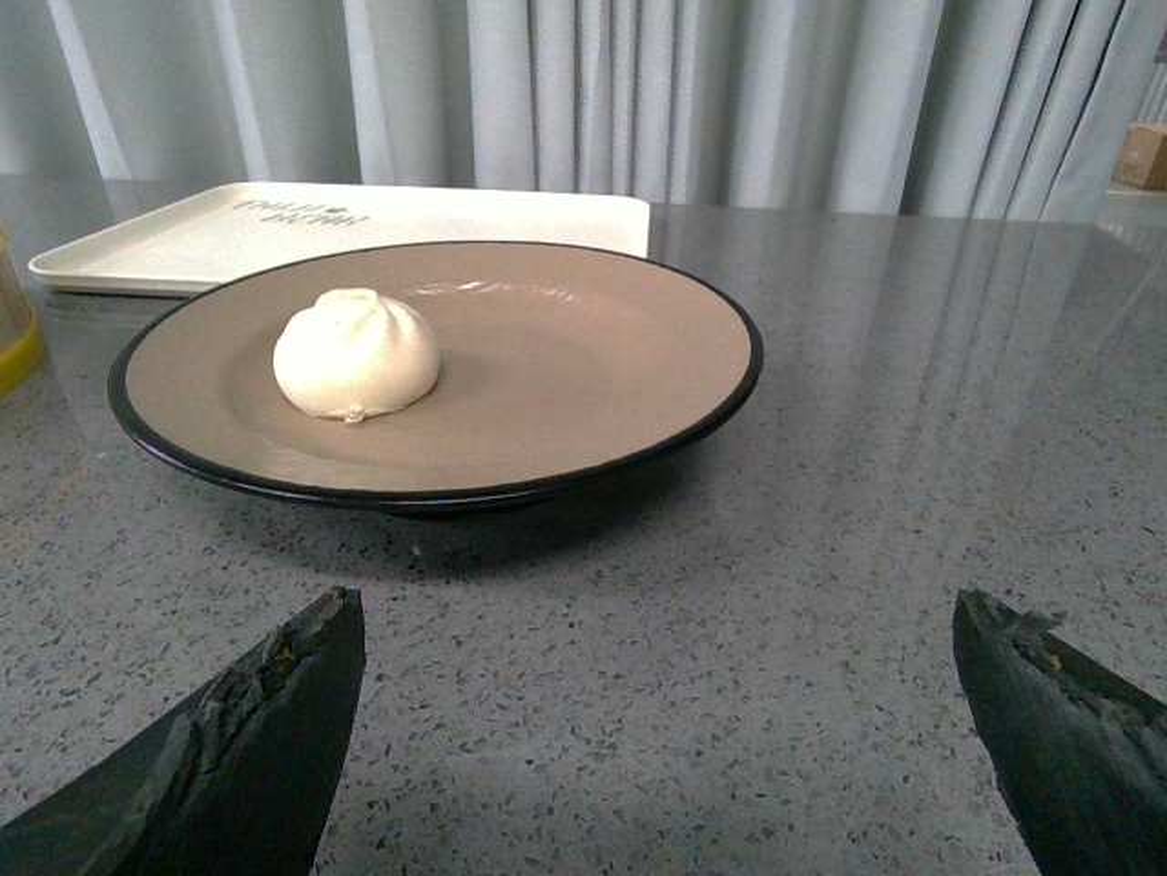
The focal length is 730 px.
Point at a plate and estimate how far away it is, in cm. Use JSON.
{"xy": [593, 360], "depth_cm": 30.4}
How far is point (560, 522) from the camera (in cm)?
24.6
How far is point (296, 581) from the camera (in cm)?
21.8
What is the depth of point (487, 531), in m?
0.240
